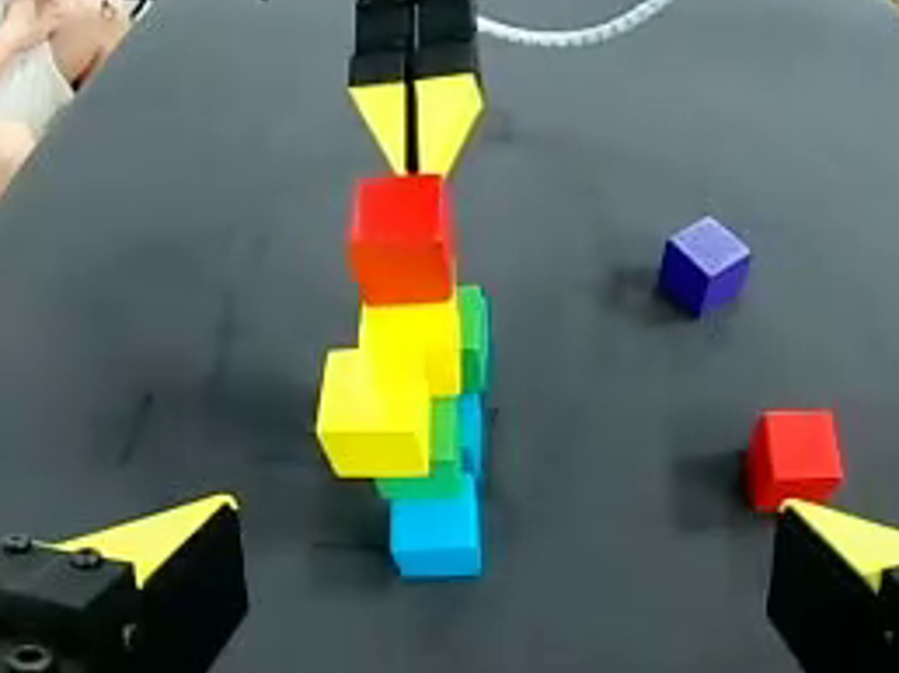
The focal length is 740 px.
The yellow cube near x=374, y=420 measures 3.4 cm across.
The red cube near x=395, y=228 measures 3.2 cm across.
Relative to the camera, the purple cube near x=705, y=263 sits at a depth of 33.1 cm.
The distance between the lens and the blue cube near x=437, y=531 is 24.3 cm.
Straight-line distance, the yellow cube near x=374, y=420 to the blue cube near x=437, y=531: 6.0 cm.
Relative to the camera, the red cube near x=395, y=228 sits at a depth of 22.7 cm.
